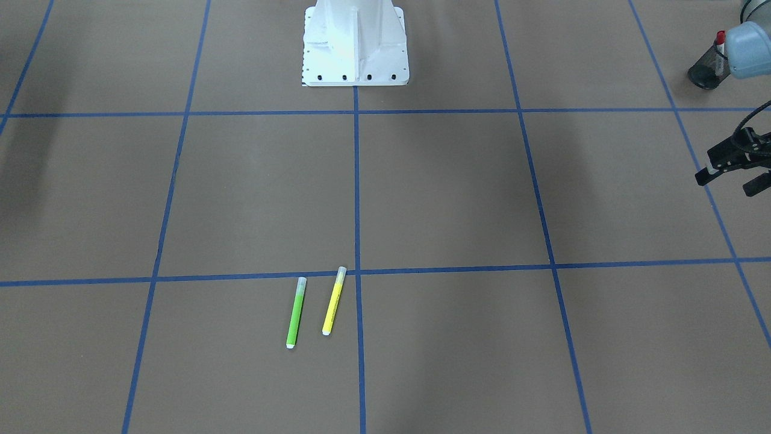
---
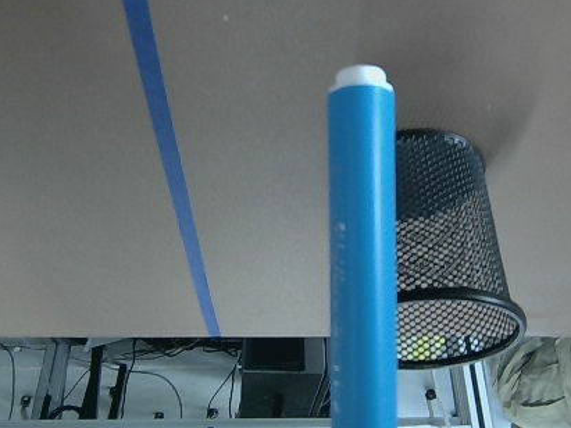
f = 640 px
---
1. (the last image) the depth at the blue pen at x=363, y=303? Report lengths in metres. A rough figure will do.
0.13
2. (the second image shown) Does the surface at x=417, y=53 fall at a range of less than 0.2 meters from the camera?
nope
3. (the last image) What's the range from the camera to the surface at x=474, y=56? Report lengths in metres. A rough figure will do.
0.28
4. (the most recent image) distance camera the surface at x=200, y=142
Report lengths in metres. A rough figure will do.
0.33
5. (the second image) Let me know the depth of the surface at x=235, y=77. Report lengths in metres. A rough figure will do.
0.29
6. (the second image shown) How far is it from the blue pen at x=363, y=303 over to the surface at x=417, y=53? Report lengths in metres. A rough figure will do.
0.18
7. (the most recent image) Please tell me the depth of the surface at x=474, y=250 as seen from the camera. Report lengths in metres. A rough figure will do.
0.30
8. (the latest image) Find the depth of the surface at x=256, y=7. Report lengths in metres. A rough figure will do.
0.26
